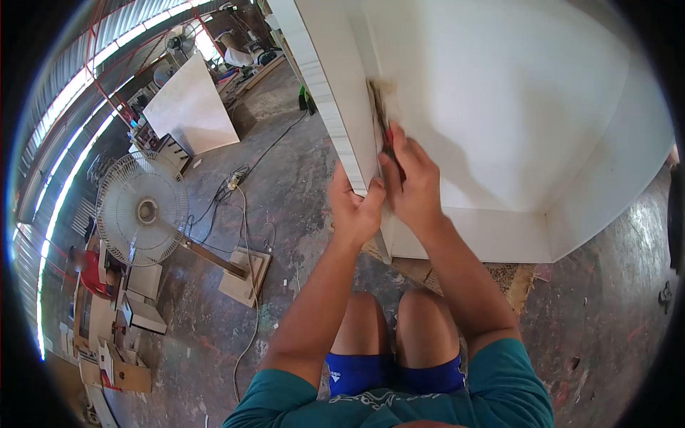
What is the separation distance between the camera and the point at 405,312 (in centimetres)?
51.6

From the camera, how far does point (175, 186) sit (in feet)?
2.08

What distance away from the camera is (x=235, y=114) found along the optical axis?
6.345 ft

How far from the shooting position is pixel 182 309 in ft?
4.07

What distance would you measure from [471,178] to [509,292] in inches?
11.50

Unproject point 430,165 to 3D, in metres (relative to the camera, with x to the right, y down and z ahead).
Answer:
(0.110, -0.071, 0.276)

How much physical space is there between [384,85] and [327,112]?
0.12 m

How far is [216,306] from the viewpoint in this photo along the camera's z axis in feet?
3.77

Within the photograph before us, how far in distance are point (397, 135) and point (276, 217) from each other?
1.17 metres

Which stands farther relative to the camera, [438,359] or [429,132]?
[438,359]

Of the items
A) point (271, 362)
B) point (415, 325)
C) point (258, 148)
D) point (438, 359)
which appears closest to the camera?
point (271, 362)

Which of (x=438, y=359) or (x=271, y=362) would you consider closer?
(x=271, y=362)

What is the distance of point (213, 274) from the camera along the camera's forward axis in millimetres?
1312

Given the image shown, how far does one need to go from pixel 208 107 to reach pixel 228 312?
6.261ft

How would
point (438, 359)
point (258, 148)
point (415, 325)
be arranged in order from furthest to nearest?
point (258, 148) > point (415, 325) > point (438, 359)

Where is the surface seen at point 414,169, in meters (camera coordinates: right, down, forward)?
(0.082, -0.062, 0.263)

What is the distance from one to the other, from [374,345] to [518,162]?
54.9cm

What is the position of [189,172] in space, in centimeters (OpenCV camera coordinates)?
(-200.8, -58.0, 219.1)

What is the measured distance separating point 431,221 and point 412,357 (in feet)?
1.27

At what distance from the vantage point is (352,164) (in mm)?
228

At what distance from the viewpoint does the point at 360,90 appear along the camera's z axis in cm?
24.3

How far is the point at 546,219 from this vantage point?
1.375ft
